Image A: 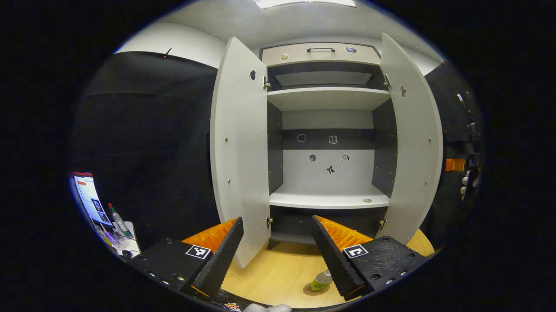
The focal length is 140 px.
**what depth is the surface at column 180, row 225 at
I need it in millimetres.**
about 691 mm

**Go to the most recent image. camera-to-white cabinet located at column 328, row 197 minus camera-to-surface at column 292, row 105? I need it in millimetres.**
about -79 mm

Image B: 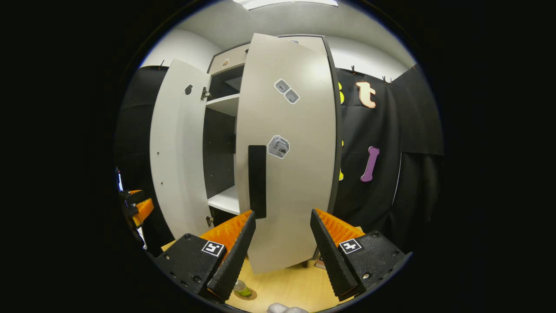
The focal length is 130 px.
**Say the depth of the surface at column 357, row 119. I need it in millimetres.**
about 750 mm

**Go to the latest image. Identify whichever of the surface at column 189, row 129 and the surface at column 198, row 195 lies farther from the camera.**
the surface at column 198, row 195

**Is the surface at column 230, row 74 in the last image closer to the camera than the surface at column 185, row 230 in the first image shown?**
yep

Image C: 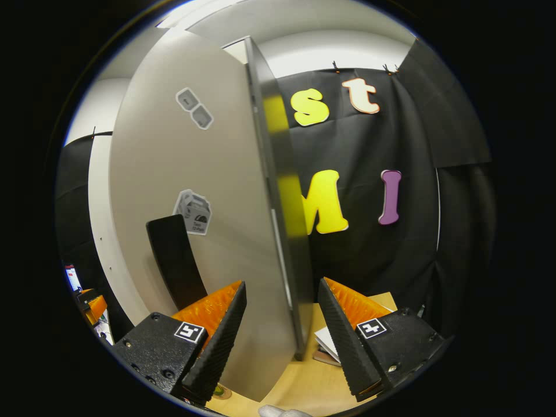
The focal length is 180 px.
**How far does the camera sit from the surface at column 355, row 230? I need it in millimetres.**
about 779 mm

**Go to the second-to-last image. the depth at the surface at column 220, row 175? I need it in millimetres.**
about 567 mm

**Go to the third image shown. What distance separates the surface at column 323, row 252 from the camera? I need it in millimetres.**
about 827 mm

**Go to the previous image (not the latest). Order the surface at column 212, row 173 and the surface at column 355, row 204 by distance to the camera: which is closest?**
the surface at column 212, row 173

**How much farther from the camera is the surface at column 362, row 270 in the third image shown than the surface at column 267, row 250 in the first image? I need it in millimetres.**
253 mm

